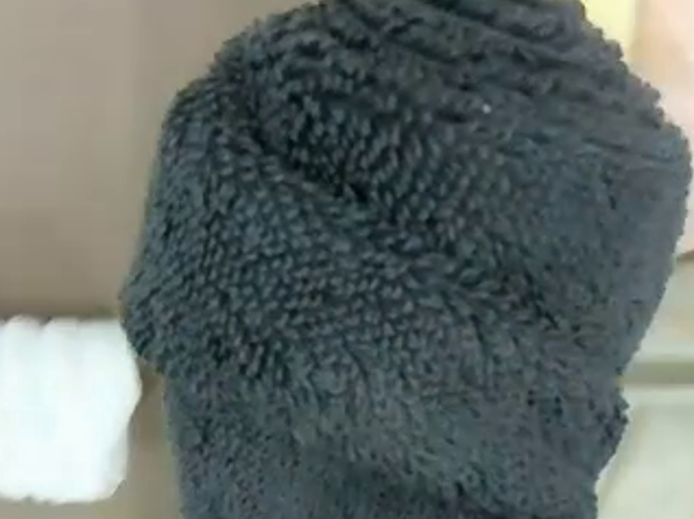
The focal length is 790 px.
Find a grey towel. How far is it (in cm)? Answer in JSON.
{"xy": [417, 206], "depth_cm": 8.0}
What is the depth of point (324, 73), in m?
0.08
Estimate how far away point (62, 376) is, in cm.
32.0
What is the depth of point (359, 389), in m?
0.08
